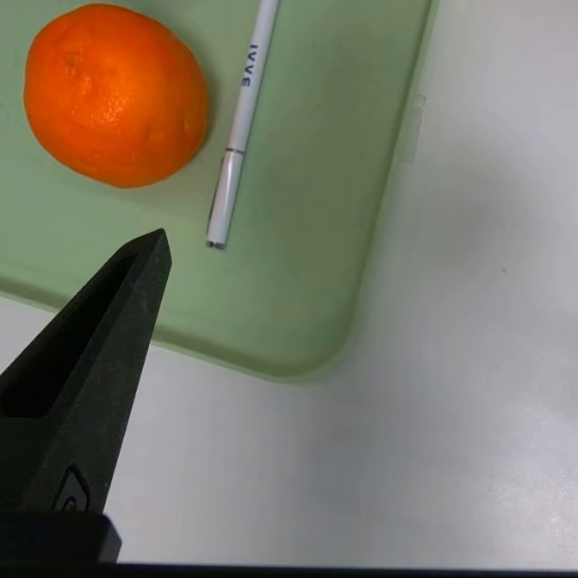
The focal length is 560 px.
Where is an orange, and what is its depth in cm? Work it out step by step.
Position in the image: (115, 98)
Opposite edges: (86, 175), (145, 15)
Apparent span = √((145 − 86)² + (175 − 15)²) = 171 px
Real span ≈ 6.8 cm
Distance = focal length × real span ÷ apparent span = 560 × 6.8 ÷ 171 = 22.3 cm
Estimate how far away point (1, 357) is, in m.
0.299
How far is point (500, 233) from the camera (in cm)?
24.5
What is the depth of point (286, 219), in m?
0.265
